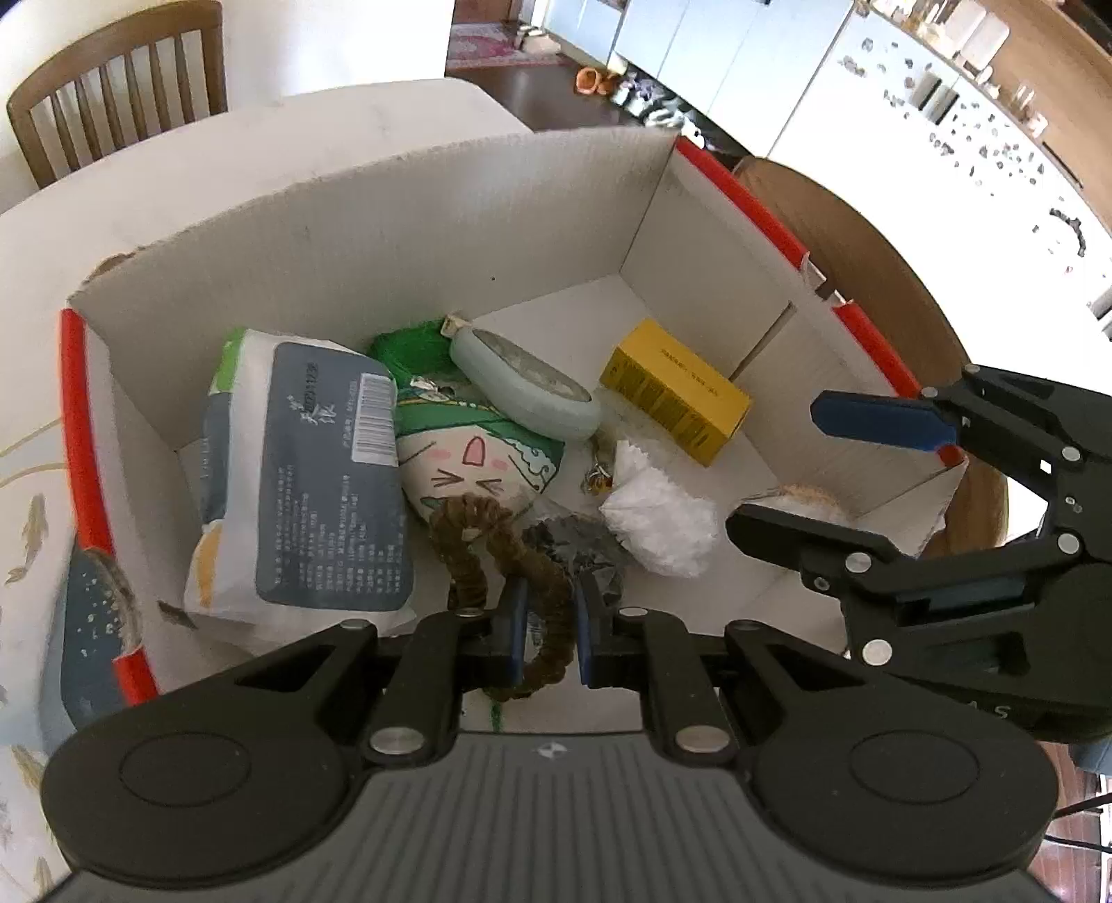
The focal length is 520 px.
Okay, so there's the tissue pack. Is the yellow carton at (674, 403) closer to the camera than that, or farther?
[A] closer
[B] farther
[B] farther
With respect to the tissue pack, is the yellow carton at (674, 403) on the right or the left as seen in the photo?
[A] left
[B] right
[B] right
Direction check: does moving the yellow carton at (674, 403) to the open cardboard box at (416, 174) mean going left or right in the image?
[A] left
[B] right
[A] left
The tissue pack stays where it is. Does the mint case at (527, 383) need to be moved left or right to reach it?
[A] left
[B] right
[A] left
